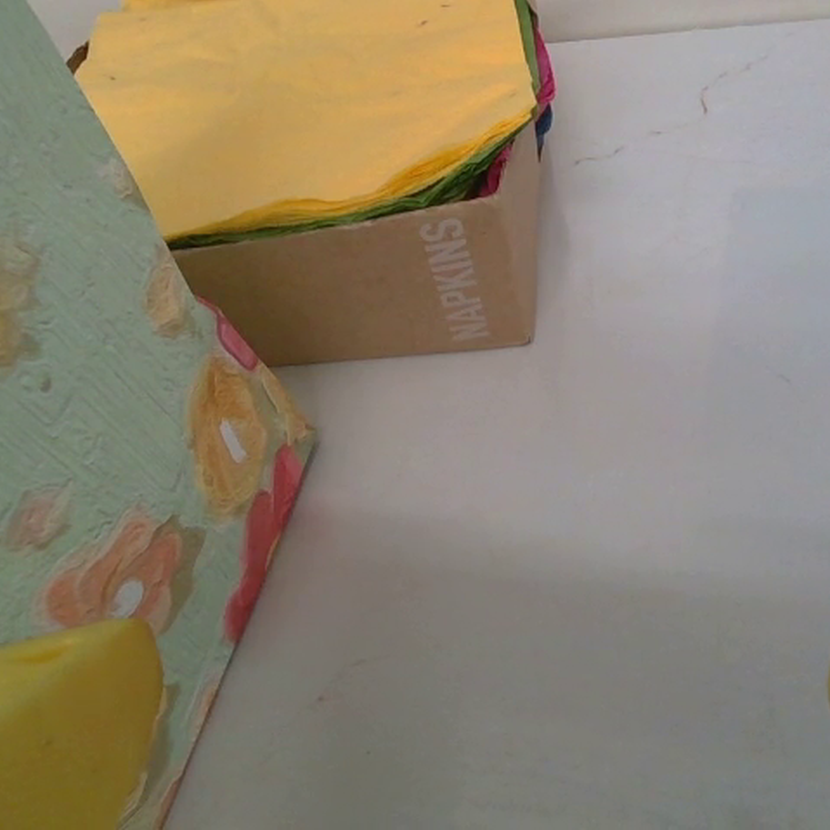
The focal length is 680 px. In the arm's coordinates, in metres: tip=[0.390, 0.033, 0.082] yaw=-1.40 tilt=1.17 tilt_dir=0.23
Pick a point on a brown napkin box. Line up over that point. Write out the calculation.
Brown napkin box: at (368, 283)
Going straight down, the gripper lands at: (541, 773)
Offset right in the image: about -0.044 m
Offset up in the image: about 0.130 m
Image right, in the arm's axes = (cos(yaw), sin(yaw)) = (cos(-1.40), sin(-1.40)) = (0.170, -0.985)
Image up, in the arm's axes = (-sin(yaw), cos(yaw)) = (0.985, 0.170)
Move = offset right * image right + offset up * image up = -0.044 * (0.170, -0.985) + 0.130 * (0.985, 0.170) = (0.121, 0.065) m
Target = tip + move = (0.390, 0.033) + (0.121, 0.065) = (0.511, 0.098) m
Distance to move = sqrt(0.121^2 + 0.065^2) = 0.137 m
Lined up already (within 0.02 m)? 0.137 >= 0.02, so no
